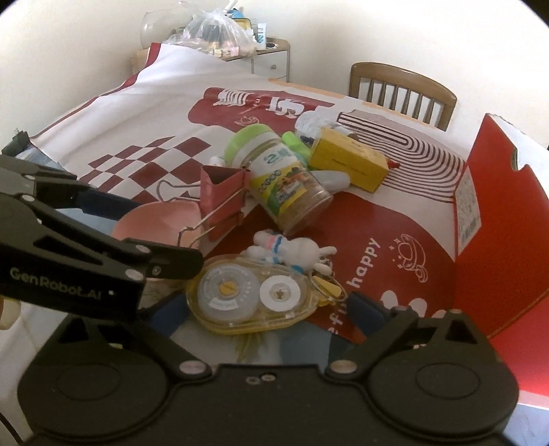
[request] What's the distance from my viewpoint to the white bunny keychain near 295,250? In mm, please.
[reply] 165
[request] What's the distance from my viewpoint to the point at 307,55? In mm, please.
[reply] 945
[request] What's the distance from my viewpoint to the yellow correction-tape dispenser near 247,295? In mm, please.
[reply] 146
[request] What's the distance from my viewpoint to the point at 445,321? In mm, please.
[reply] 72
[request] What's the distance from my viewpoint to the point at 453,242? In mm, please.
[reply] 189
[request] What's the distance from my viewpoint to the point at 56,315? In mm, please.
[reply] 140
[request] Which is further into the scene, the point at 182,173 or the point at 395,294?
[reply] point at 182,173
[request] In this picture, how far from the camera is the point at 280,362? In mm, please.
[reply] 131
